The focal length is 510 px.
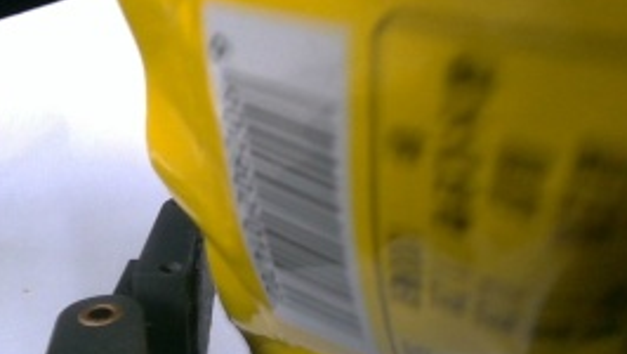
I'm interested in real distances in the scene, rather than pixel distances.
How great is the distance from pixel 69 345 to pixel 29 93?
278mm

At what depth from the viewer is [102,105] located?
11.06 inches

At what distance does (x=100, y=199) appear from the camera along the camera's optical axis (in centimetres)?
23.2

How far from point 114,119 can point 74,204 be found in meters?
0.060

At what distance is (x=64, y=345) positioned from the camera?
0.063 metres

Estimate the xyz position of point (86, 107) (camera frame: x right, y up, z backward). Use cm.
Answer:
(-12.9, 4.0, -28.1)

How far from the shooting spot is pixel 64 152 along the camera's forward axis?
0.842 ft

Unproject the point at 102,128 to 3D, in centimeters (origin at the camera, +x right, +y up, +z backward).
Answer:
(-11.4, 2.6, -26.7)

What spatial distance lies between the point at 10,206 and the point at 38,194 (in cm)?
1.4

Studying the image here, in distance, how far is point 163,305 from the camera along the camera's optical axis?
7.6 centimetres

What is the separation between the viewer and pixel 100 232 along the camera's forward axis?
8.61 inches

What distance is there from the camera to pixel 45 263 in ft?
0.683

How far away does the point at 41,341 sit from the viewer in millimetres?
182

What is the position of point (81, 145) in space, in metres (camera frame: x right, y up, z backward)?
(-0.123, 0.017, -0.260)

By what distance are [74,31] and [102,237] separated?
18.6cm

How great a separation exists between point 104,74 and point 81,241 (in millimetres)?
126

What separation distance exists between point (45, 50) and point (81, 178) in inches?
5.19

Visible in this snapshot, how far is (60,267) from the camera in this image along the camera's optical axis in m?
0.206
